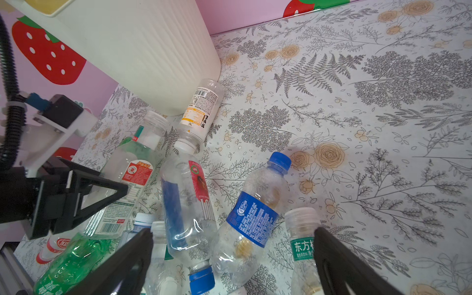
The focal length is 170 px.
**Question:** How far am I from the red-lettered label at column 200, row 187, measured at the fingertips? (Unit: inches)
**Answer:** 6.7

